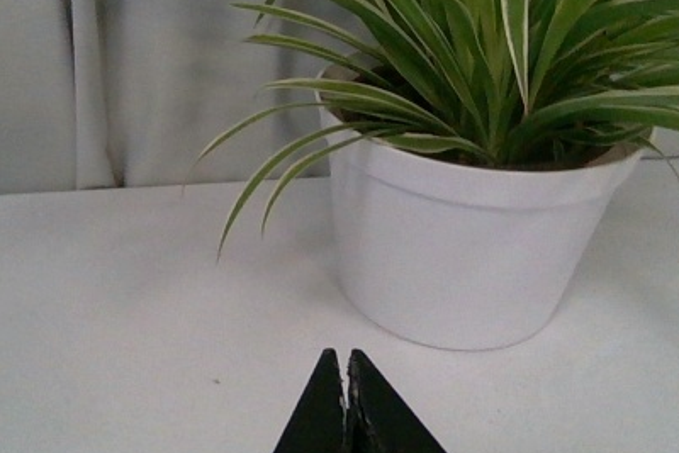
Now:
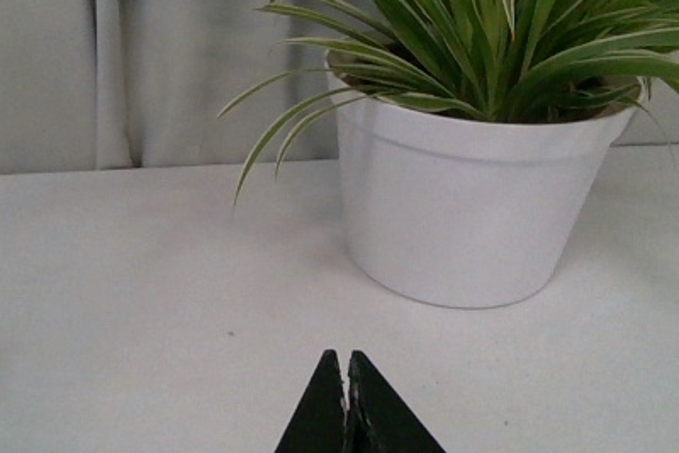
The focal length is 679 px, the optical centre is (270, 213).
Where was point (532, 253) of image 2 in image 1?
[534, 296]
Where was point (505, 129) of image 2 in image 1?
[508, 177]
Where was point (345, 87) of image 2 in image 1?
[339, 125]
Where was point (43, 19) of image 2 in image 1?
[17, 36]
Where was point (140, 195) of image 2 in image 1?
[122, 219]
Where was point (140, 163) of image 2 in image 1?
[122, 182]
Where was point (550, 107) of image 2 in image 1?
[556, 141]
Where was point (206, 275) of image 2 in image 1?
[191, 312]
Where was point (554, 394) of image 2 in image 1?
[557, 451]
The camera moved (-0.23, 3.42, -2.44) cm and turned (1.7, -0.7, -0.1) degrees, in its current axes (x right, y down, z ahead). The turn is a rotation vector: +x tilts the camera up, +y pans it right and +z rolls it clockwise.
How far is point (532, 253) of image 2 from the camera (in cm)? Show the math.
Match in image 1: (534, 296)
Lens distortion: small
With the camera's turn undone = (534, 296) rotated by (-1.7, 0.7, 0.1) degrees = (545, 317)
Parallax in y = 317 - 253 = 64 px
Pixels from centre = 317 - 213 = 104 px
Depth = (focal length · move down - pixels from centre · move ahead) / parallax = (679 · 3.42 - 104 · (-2.44)) / 64 = (2322.18 - (-253.76)) / 64 = 2575.94 / 64 = 40.2 cm
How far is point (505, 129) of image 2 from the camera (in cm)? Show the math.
Match in image 1: (508, 177)
Lens distortion: small
With the camera's turn undone = (508, 177) rotated by (-1.7, 0.7, 0.1) degrees = (517, 197)
Parallax in y = 197 - 129 = 68 px
Pixels from centre = 197 - 213 = -16 px
Depth = (focal length · move down - pixels from centre · move ahead) / parallax = (679 · 3.42 - (-16) · (-2.44)) / 68 = (2322.18 - 39.04) / 68 = 2283.14 / 68 = 33.6 cm
